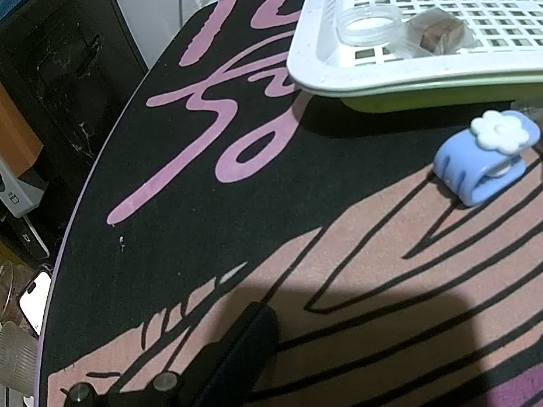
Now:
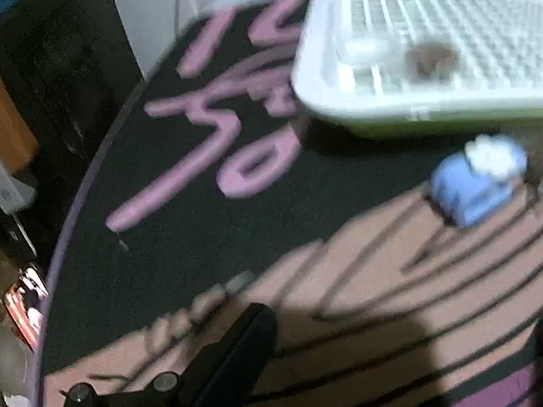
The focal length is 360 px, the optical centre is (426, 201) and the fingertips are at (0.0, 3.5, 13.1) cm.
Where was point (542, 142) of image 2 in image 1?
out of view
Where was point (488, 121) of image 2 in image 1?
[498, 92]
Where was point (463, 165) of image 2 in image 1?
[471, 140]
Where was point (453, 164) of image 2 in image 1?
[460, 140]
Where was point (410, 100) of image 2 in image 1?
[413, 73]
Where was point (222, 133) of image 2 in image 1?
[222, 122]
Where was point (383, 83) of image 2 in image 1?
[385, 59]
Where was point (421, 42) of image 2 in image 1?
[426, 16]
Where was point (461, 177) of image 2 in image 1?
[468, 153]
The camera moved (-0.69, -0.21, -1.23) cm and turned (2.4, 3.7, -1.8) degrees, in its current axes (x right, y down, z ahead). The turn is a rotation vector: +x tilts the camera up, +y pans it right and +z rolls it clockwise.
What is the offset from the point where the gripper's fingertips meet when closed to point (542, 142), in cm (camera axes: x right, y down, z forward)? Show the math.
Match in image 1: out of view, so can't triangulate
Estimated depth ≈ 16.7 cm
Right of the camera ≈ 5.6 cm
Down from the camera ≈ -2.9 cm
Offset = (right, down, depth) - fingertips = (5.6, -2.9, 16.7) - (0.0, 3.5, 13.1) = (5.6, -6.4, 3.6) cm
Would the fingertips close on that exact spot? no
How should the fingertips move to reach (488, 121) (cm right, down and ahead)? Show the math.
Match in image 1: (498, 92)
Lens distortion: too large to triangulate
Estimated depth ≈ 17.5 cm
Right of the camera = (x - centre x) × depth / focal length = (488 - 426) × 17.5 / 360 = 3.0 cm
Down from the camera = (y - centre y) × depth / focal length = (121 - 201) × 17.5 / 360 = -3.9 cm
Offset = (right, down, depth) - fingertips = (3.0, -3.9, 17.5) - (0.0, 3.5, 13.1) = (3.0, -7.4, 4.4) cm
Would the fingertips close on that exact spot? no
